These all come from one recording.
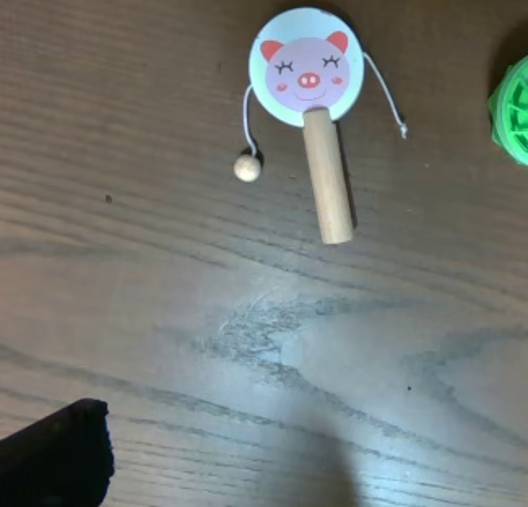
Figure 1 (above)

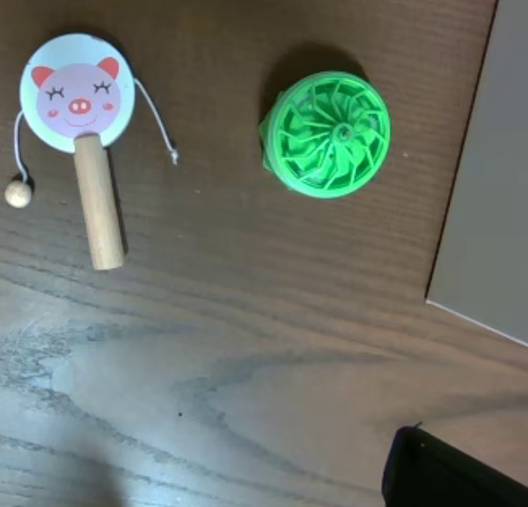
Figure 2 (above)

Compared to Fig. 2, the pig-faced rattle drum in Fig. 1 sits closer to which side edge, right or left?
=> Right.
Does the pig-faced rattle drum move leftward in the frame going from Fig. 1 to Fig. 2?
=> Yes.
